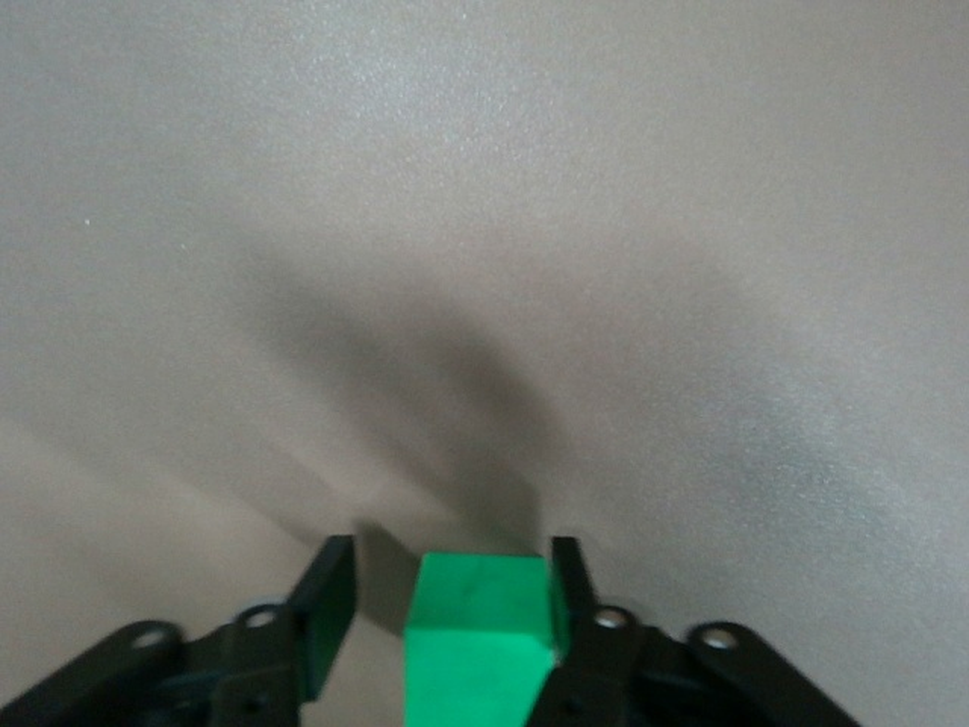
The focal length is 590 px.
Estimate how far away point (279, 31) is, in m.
0.135
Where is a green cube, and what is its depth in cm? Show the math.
Pixel: (479, 644)
Edges: (405, 639), (553, 639)
Size in the image = 553 - 405 = 148 px
Actual size ≈ 3.2 cm
Distance from the camera = focal length × actual size / size in the image = 590 × 3.2 / 148 = 12.8 cm
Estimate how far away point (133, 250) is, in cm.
14.8
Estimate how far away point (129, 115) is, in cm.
14.1
